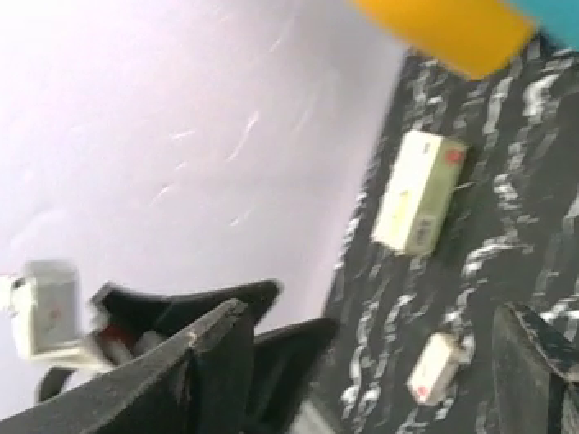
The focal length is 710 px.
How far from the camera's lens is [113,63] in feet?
2.450

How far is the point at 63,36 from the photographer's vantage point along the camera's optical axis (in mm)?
729

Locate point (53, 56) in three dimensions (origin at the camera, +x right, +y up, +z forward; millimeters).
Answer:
(-222, 154, 730)

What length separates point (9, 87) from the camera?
0.724 meters

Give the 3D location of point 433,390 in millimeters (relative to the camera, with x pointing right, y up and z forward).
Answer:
(122, -146, 584)

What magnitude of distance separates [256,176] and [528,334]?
2.321 ft

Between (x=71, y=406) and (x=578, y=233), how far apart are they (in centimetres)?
46.2

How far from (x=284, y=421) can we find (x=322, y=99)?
47.0cm

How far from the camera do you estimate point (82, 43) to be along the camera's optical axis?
735 mm

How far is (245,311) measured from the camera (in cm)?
14.1

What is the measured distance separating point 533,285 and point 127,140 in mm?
444

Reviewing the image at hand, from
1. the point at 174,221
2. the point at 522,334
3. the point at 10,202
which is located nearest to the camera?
the point at 522,334

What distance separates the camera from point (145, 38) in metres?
0.751

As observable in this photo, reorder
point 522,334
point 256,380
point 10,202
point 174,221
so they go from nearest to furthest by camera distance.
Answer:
point 522,334 < point 256,380 < point 10,202 < point 174,221

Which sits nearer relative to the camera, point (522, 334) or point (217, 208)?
point (522, 334)

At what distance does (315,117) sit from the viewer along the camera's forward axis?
81.9cm

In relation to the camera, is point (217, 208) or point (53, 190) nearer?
point (53, 190)

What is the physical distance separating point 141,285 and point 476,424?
15.99 inches

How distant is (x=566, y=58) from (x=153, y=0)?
1.361 feet

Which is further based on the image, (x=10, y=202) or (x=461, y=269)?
(x=10, y=202)

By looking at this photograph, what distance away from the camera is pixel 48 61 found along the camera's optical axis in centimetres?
72.9

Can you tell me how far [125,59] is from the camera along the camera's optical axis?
74.9cm

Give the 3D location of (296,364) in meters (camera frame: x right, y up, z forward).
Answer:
(0.005, -0.088, 0.427)
